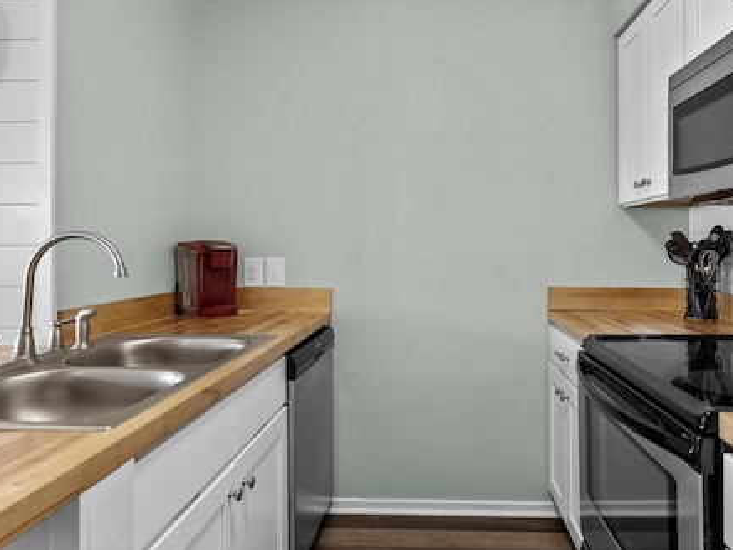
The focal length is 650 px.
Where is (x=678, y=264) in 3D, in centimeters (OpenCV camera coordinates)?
(136, -5, 271)

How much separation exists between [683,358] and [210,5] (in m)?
2.47

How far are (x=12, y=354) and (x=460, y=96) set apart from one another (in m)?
1.95

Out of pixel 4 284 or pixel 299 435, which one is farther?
pixel 299 435

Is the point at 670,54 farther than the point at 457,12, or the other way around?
the point at 457,12

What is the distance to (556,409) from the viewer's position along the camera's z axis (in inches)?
103

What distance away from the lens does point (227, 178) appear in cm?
296

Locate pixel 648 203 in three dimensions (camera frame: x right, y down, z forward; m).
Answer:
(1.10, -0.28, 2.44)

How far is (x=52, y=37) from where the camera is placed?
73.2 inches

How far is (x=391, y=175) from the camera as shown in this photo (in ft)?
9.34

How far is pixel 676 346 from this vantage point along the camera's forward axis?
1.76 meters

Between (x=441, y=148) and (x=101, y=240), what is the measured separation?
164 centimetres

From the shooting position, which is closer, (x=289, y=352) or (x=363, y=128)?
(x=289, y=352)

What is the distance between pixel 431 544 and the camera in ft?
8.55

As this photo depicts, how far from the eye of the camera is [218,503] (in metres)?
1.56

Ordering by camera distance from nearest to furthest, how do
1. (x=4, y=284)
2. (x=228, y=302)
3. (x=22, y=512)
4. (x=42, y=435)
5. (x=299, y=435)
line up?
(x=22, y=512), (x=42, y=435), (x=4, y=284), (x=299, y=435), (x=228, y=302)

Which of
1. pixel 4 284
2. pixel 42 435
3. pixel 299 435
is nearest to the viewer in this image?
pixel 42 435

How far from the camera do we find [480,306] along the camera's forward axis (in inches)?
111

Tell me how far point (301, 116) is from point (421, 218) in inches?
27.9

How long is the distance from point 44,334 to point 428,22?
1953 millimetres

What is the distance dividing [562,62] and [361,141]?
0.95 m

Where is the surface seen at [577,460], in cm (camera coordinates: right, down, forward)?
(75, 66, 227)

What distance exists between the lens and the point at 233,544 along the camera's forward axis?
1.66 meters
